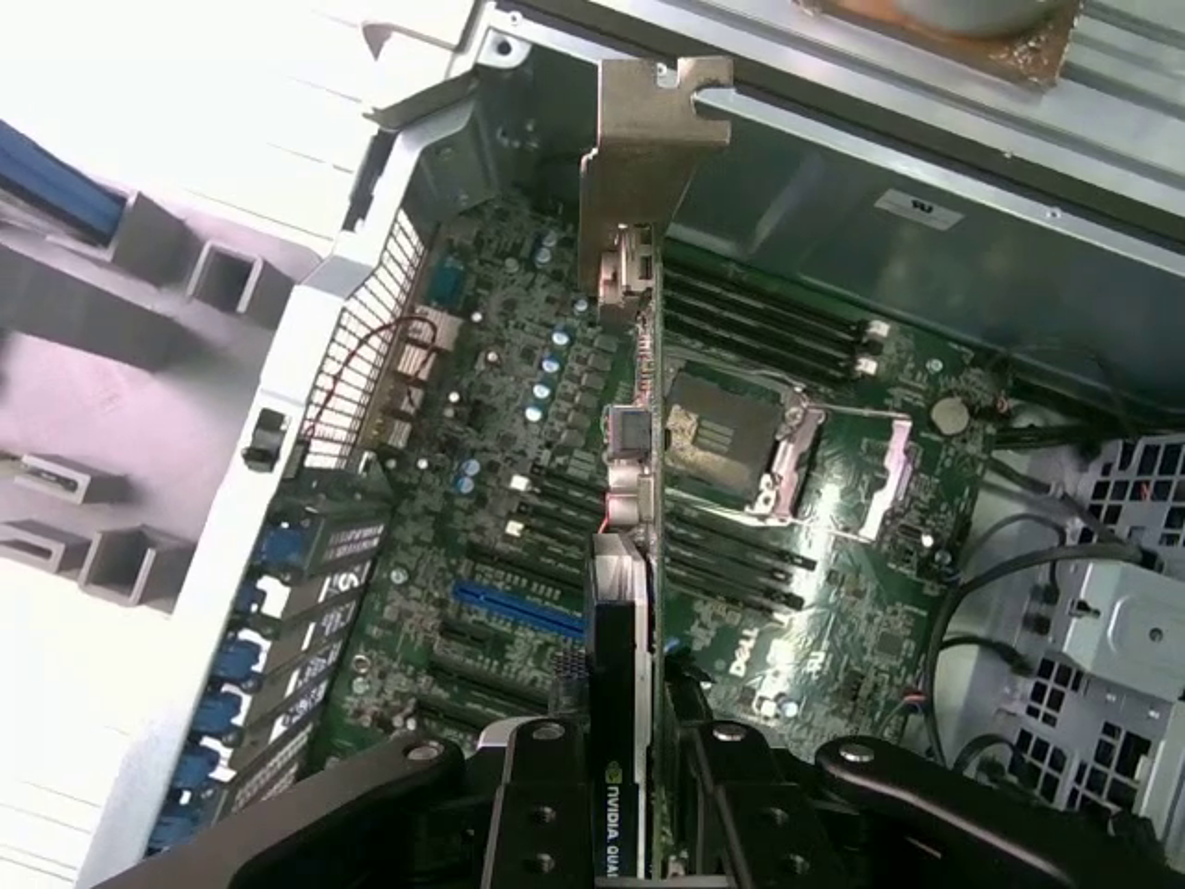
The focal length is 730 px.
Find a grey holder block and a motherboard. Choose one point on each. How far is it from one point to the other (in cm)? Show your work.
Grey holder block: pixel (134, 565), depth ~ 36.5 cm
Motherboard: pixel (828, 425), depth ~ 38.0 cm
Offset in the image plane ~ 36.2 cm
Depth offset = 38.0 - 36.5 = 1.5 cm
Total distance = sqrt(offset in the image plane**2 + depth offset**2) = sqrt(36.2**2 + 1.5**2) = 36.2 cm
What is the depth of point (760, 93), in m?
0.235
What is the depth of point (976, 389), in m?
0.384
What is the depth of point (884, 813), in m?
0.093
